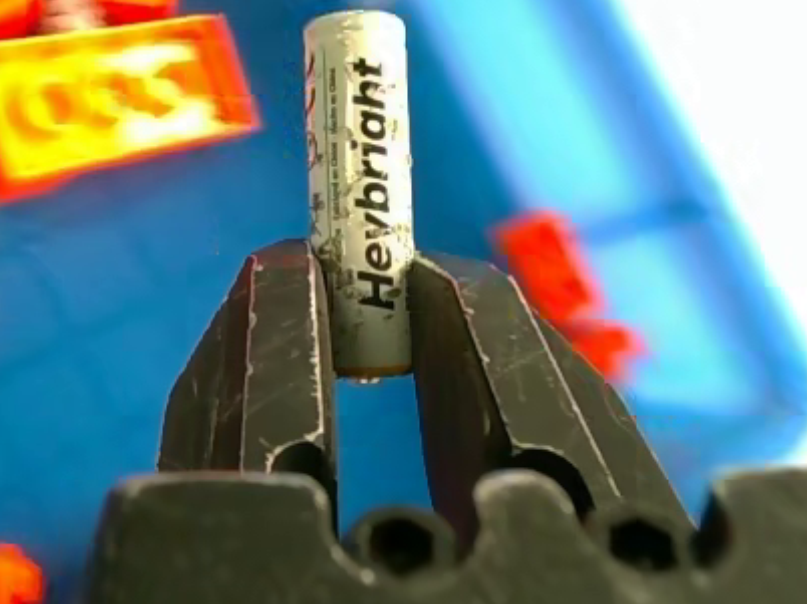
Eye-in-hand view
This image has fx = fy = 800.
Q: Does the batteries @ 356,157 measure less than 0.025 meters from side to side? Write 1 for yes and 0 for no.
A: 1
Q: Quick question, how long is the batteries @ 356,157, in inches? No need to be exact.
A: 2 inches
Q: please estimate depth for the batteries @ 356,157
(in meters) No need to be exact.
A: 0.11 meters
